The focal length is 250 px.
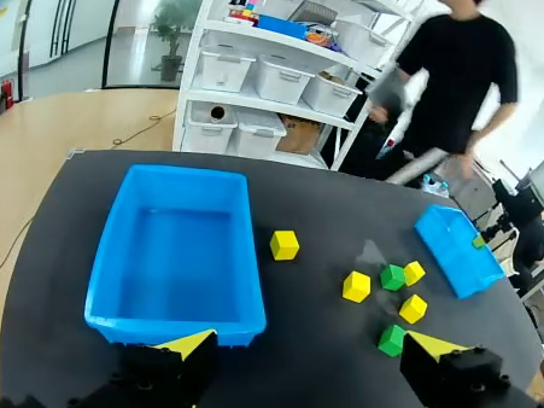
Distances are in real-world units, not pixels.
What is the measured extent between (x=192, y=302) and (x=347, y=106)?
1561 mm

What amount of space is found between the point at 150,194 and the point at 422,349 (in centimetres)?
37.0

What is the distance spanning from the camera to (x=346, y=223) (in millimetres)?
471

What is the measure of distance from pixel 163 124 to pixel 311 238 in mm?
1994

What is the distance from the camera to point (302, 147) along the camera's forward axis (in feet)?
5.965

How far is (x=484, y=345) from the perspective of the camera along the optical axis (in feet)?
1.028

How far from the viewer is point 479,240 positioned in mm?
397

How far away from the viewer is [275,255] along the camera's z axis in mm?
353

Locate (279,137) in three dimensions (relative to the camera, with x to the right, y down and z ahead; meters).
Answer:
(0.037, -0.427, 1.581)

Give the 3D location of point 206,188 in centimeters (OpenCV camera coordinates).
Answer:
(-9.4, -2.3, 35.9)

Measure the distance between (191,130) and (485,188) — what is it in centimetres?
271.2

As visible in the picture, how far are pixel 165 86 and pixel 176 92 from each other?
6.89 inches

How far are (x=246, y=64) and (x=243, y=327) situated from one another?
137.3 cm

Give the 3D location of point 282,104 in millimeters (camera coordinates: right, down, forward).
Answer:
(48, -587, 1417)

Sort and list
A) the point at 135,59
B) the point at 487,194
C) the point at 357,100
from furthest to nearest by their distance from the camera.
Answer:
the point at 135,59, the point at 487,194, the point at 357,100

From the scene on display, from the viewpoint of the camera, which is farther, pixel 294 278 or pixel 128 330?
pixel 294 278

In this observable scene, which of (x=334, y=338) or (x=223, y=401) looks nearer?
(x=223, y=401)

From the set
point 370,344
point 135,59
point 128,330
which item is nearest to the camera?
point 128,330

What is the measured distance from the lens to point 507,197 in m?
0.342

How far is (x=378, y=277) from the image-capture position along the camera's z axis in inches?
15.23

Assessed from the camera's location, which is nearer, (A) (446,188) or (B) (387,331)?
(B) (387,331)

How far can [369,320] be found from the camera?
0.315 metres

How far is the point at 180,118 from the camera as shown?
4.472ft
